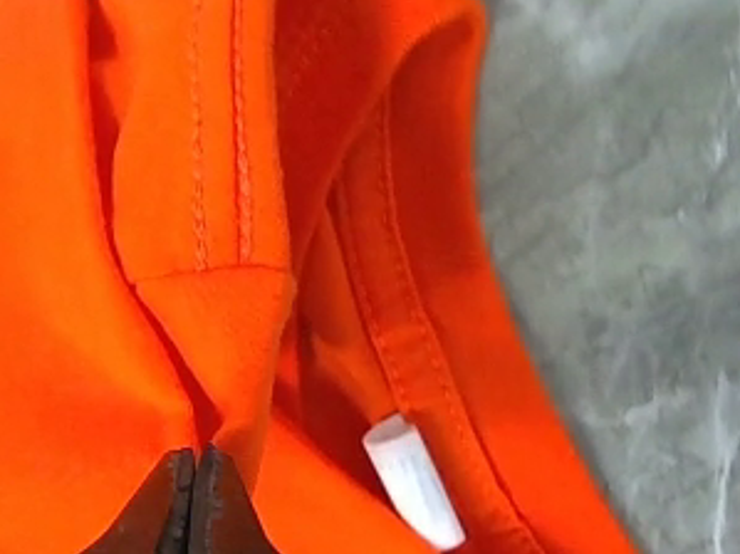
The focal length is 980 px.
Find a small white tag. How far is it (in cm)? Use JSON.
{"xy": [397, 448], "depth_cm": 18.9}
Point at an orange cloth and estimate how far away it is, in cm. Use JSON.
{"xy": [73, 226], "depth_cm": 19.4}
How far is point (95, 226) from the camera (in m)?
0.190
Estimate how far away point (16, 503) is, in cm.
21.0
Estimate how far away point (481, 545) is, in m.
0.199
